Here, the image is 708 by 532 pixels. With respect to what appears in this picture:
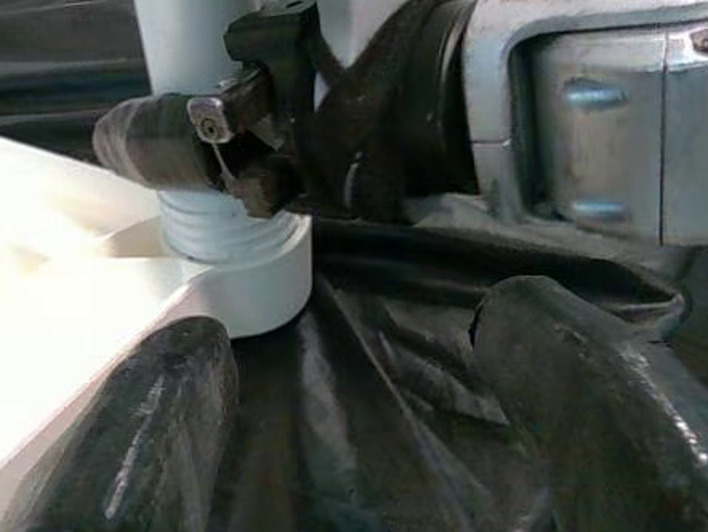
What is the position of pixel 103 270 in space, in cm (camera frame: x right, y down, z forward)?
(-8.9, 0.2, 22.5)

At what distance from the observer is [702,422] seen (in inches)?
2.52

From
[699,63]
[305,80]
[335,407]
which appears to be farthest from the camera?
[335,407]

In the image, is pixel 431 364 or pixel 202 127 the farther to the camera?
pixel 431 364

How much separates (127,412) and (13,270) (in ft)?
0.733

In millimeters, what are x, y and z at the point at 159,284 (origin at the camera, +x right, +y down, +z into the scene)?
(-65, 6, 215)

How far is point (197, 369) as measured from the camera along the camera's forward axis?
3.18 inches

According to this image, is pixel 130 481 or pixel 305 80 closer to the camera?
pixel 130 481

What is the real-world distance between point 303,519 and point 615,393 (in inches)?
5.22

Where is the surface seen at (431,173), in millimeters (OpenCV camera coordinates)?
(17, -20, 148)

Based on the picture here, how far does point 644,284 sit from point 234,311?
0.145 meters

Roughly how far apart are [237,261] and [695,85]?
147mm

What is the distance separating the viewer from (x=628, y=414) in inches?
2.66

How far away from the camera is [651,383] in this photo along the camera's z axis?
6.8cm

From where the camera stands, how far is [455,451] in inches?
7.67

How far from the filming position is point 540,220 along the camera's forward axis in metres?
0.145

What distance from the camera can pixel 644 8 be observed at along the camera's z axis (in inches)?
4.39

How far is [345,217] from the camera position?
0.556 feet

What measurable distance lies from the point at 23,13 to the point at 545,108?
1.426ft

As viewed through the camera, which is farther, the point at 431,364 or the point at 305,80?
the point at 431,364

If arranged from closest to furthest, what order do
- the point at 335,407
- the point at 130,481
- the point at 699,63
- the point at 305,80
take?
the point at 130,481 < the point at 699,63 < the point at 305,80 < the point at 335,407

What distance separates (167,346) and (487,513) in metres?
0.129

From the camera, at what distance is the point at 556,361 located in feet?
0.266
